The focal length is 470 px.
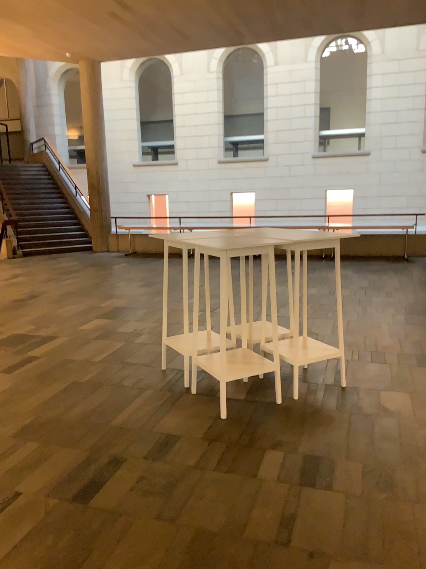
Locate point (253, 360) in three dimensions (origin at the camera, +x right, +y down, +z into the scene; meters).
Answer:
(0.30, 0.60, 3.46)

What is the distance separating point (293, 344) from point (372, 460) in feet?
3.79

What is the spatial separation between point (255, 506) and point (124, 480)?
717mm

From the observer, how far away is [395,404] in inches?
130

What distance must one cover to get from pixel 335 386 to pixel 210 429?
111 cm

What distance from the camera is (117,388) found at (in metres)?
3.69

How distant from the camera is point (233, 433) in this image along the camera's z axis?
9.87 feet

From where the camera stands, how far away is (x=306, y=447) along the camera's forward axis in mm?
2814

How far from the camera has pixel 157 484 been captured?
2475 millimetres

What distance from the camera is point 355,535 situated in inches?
82.0

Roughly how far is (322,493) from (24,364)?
2.91 meters

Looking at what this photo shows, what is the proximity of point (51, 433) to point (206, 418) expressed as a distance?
102cm

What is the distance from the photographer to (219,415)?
3178 mm

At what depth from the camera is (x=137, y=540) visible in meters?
2.08

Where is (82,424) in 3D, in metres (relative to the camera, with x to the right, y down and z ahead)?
(-0.86, 0.97, 3.13)

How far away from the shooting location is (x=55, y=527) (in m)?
2.16

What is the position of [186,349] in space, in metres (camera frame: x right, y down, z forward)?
(-0.20, 0.54, 3.63)
